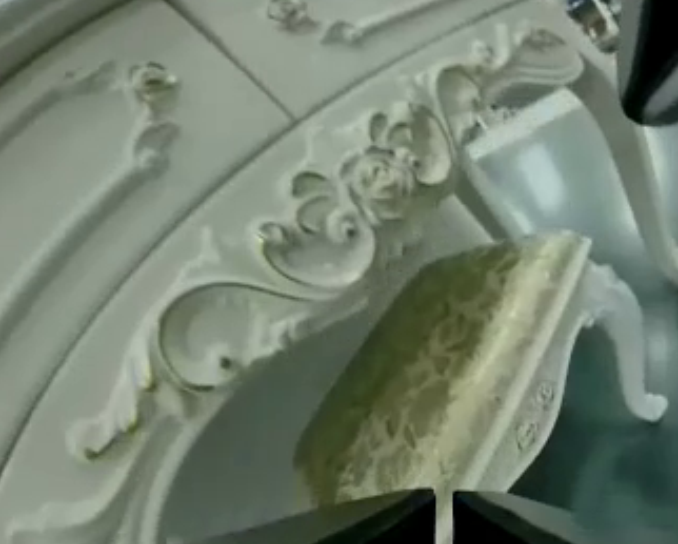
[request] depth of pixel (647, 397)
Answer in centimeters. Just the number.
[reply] 31.3
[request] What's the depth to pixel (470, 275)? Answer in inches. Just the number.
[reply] 11.7
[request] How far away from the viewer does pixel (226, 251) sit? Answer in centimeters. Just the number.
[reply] 13.5
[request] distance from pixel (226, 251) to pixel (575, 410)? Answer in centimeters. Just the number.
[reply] 65.8
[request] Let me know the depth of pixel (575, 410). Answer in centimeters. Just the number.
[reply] 46.5
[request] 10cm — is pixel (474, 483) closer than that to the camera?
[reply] No.
